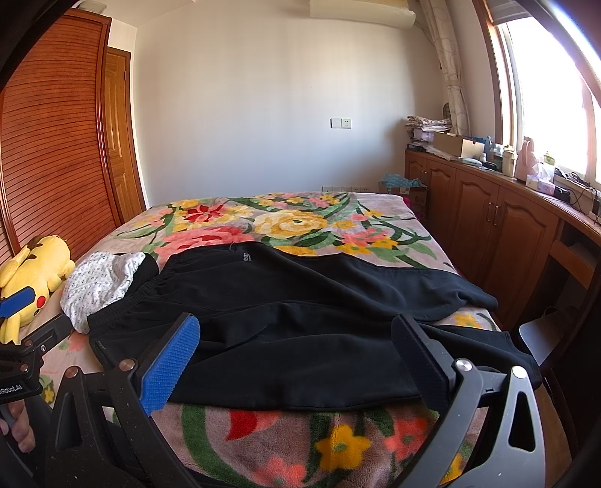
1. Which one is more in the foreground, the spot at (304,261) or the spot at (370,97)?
spot at (304,261)
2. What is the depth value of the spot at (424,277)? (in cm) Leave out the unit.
54.0
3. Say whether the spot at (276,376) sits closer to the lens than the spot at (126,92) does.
yes
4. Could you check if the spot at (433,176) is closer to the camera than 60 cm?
no
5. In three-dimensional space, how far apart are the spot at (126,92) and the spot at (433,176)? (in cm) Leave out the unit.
285.7
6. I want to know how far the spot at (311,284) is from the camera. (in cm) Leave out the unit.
48.2
